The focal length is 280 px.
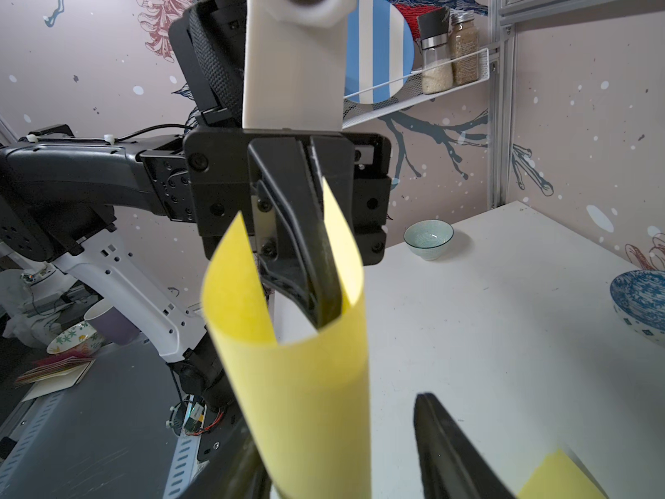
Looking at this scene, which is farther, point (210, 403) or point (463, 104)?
point (463, 104)

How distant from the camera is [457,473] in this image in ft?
0.201

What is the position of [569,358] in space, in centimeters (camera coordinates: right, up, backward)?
(35.6, -15.3, -40.4)

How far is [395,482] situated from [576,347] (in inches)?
13.01

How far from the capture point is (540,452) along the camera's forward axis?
0.334 metres

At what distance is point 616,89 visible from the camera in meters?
0.454

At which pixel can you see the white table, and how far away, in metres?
(506, 323), 0.479 metres

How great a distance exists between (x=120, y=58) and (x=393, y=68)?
524 millimetres

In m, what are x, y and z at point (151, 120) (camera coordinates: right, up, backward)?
(-0.372, 0.249, -0.594)

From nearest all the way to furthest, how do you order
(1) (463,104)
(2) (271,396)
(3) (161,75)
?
1. (2) (271,396)
2. (3) (161,75)
3. (1) (463,104)

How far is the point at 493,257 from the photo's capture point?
61.2 centimetres

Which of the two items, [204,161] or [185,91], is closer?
[204,161]

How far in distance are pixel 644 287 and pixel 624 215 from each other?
15.4 centimetres

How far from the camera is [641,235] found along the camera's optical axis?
1.578 feet

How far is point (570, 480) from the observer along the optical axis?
0.967 ft

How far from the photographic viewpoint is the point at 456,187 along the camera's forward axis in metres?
0.786

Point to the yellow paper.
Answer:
(302, 389)

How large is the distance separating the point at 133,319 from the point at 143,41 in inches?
18.75

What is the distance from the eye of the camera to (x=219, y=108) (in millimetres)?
202
